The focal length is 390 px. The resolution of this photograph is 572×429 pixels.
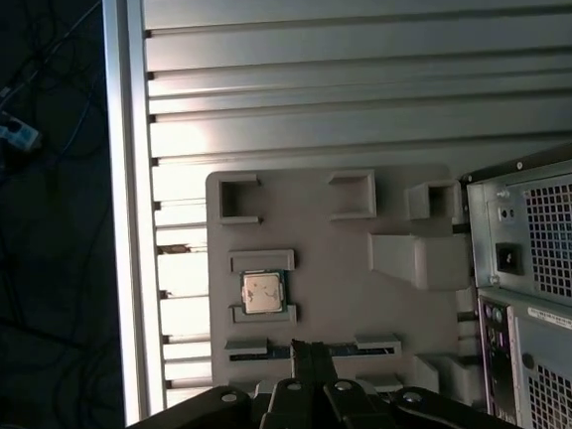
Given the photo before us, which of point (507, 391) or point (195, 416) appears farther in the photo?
point (507, 391)

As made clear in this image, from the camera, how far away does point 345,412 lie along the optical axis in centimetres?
9.7

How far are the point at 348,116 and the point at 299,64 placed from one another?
0.07 meters

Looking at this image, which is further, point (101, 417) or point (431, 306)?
point (101, 417)

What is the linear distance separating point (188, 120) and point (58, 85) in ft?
3.48

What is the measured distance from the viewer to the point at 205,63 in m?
0.36

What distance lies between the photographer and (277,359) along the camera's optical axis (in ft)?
1.06

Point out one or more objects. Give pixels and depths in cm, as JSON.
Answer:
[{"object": "grey holder plate", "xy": [334, 254], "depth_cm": 34.8}, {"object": "cpu", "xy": [264, 292], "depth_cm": 33.2}, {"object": "ribbed metal table", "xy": [363, 67], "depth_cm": 36.1}]

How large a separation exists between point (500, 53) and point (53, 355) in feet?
4.27

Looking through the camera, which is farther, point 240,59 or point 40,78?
point 40,78

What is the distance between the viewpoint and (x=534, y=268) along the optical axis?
0.950ft

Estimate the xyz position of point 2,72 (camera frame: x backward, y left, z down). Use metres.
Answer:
(-1.172, 0.862, -0.430)

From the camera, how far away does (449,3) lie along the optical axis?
36.4 cm

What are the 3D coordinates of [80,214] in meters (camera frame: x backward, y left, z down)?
(-1.155, 0.608, -0.002)

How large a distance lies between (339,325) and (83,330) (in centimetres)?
105.0

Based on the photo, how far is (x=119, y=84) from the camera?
13.86 inches

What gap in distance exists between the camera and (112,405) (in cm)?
114.7

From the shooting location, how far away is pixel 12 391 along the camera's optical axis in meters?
1.14
